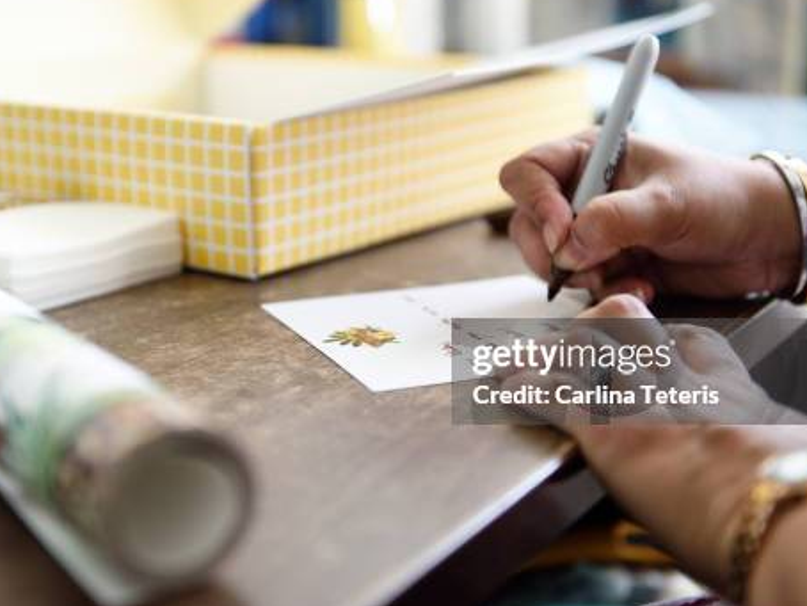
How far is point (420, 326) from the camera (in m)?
0.650
